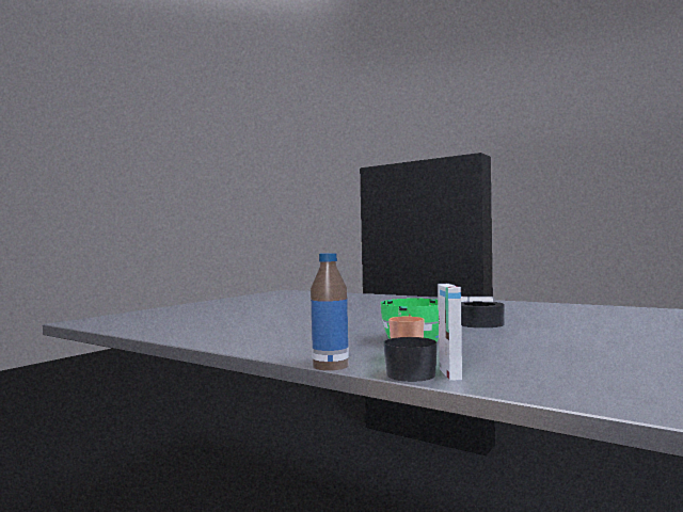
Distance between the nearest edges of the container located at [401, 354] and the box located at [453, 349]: 1.0 cm
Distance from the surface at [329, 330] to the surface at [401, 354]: 13.1 cm
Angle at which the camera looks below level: 2 degrees
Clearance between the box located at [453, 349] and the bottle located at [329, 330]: 14.8 cm
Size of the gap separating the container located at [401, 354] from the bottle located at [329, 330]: 7.0 cm
